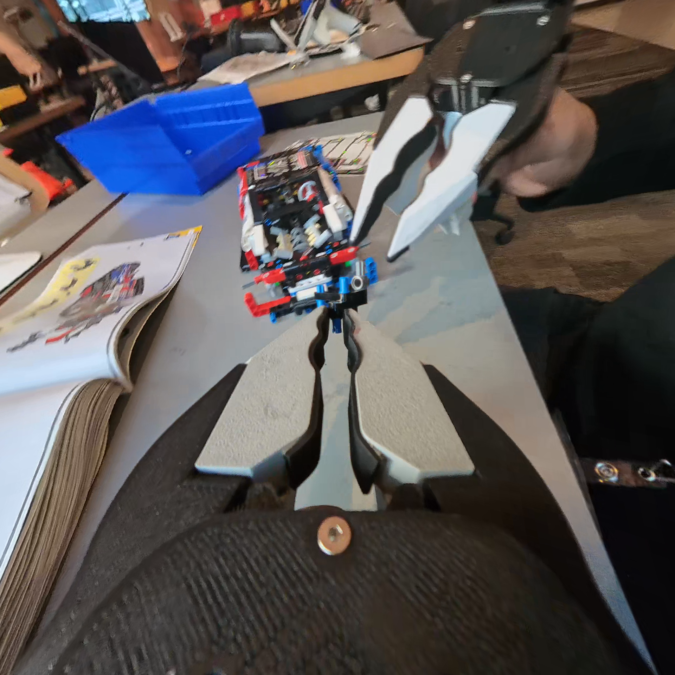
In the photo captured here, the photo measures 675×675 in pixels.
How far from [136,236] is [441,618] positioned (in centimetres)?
53.2

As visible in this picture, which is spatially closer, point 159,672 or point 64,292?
point 159,672

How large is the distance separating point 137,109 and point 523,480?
86.9cm

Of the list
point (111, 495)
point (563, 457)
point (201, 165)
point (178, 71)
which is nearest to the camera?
point (563, 457)

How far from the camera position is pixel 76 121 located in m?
1.973

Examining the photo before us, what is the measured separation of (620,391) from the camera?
0.174 meters

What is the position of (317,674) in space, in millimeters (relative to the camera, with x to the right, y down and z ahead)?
(-3, 44, 37)

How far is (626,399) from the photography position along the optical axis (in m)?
0.168

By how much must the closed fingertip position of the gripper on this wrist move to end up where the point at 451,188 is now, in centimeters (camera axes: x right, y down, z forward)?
(6.5, -6.9, 0.9)

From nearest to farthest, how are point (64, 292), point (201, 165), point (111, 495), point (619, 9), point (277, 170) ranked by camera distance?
point (111, 495) < point (277, 170) < point (64, 292) < point (201, 165) < point (619, 9)

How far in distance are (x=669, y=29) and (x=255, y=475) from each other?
16.303 ft

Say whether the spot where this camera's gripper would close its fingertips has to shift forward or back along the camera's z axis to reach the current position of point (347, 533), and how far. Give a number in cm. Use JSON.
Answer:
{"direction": "back", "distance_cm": 10.1}

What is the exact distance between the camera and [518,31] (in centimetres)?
16.0

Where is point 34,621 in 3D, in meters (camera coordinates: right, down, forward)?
(-0.156, 0.146, 0.146)

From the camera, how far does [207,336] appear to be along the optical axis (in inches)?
10.21

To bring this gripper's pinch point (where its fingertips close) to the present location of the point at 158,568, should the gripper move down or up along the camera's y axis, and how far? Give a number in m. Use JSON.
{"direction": "down", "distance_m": 0.052}

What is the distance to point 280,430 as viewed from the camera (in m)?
0.073

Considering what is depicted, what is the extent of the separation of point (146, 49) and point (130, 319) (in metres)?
0.996

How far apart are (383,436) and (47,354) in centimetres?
29.2

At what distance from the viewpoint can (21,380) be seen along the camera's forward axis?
0.226 metres

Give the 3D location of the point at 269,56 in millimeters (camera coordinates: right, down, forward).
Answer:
(-157, -643, 648)

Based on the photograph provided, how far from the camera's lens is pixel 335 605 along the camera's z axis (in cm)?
4.2

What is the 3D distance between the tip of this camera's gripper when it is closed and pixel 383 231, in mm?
199

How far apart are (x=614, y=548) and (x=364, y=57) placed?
78.2 centimetres

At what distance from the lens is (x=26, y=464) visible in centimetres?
16.7

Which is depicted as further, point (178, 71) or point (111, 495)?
point (178, 71)

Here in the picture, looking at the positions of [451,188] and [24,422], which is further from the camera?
[24,422]
